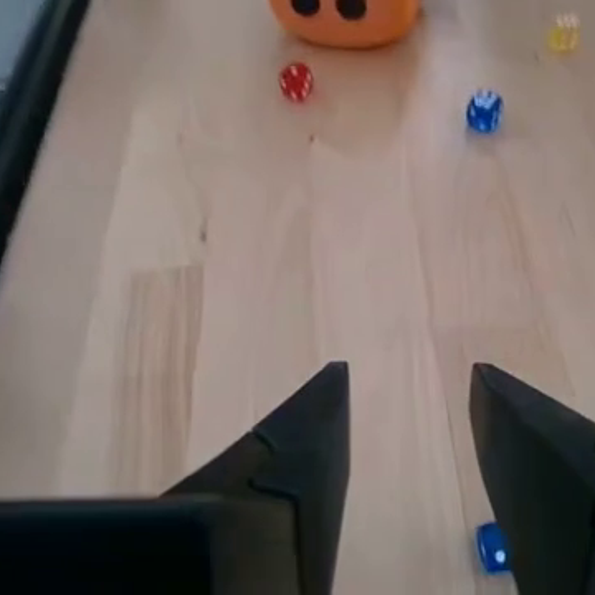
In this image, the tiny yellow die located at (564,30) sits on the gripper's right.
In gripper coordinates, the vertical delta from the gripper's pointing axis to the small blue die located at (488,104) is 5 centimetres up.
Along where the gripper points, the separation between its tips and the red die located at (296,76) is 20 centimetres.
In the photo, the small blue die located at (488,104) is found to the right of the gripper.
The gripper is lined up with the red die located at (296,76) once it moves 5 centimetres to the left and 6 centimetres up.
The axial distance from the jaws to the tiny yellow die located at (564,30) is 23 centimetres.
As shown by the wrist cam, the gripper reaches the tiny yellow die located at (564,30) in aim by moving up.
